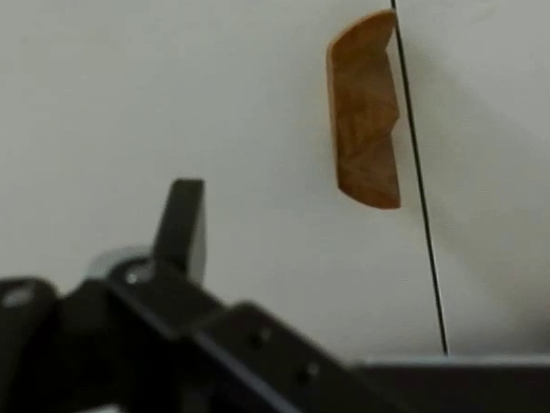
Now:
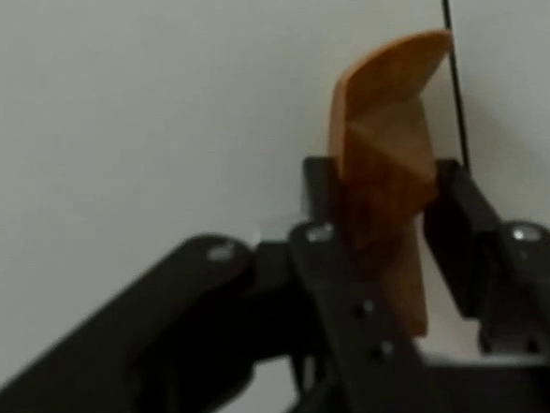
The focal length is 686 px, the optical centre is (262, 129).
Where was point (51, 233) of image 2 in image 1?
[124, 151]
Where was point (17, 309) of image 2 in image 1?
[100, 205]
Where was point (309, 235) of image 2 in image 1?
on the gripper
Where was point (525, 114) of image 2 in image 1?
[447, 64]
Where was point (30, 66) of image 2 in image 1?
[110, 37]
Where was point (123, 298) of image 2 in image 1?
on the gripper
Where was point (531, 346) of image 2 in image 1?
on the gripper
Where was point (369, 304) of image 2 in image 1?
on the gripper
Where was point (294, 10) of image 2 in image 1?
out of view
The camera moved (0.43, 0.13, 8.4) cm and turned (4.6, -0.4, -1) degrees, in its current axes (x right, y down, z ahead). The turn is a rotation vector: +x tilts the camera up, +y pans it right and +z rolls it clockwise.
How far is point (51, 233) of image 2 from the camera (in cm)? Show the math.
Match in image 1: (124, 151)
Lens distortion: small
Corrected for the turn = (124, 151) rotated by (-4.6, 0.4, 1) degrees = (127, 204)
Shift in x = 127 - 51 = 76 px
Pixels from centre = 127 - 262 = -135 px
Depth = (focal length × move right - pixels from centre × move ahead) / shift = (686 × 0.43 - (-135) × 8.4) / 76 = (294.98 - (-1134)) / 76 = 1428.98 / 76 = 18.8 cm
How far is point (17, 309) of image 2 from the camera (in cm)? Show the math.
Match in image 1: (100, 205)
Lens distortion: small
Corrected for the turn = (100, 205) rotated by (-4.6, 0.4, 1) degrees = (101, 258)
Shift in x = 101 - 17 = 84 px
Pixels from centre = 101 - 262 = -161 px
Depth = (focal length × move right - pixels from centre × move ahead) / shift = (686 × 0.43 - (-161) × 8.4) / 84 = (294.98 - (-1352.4)) / 84 = 1647.38 / 84 = 19.6 cm
